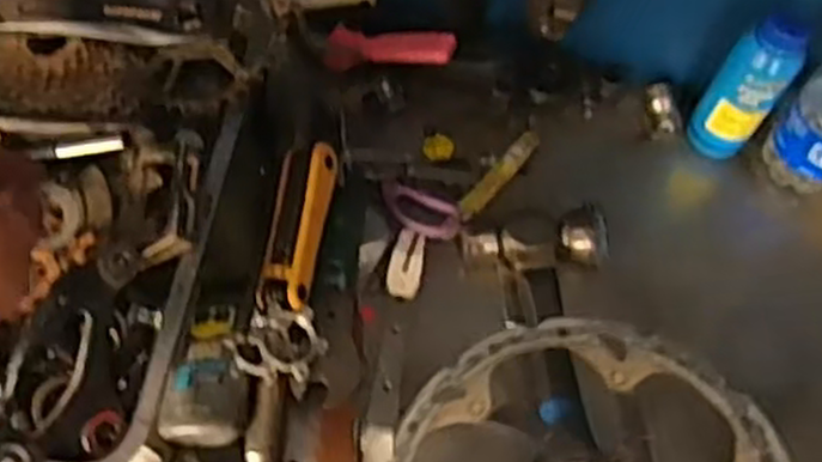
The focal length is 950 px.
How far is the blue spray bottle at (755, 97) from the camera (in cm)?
75.4
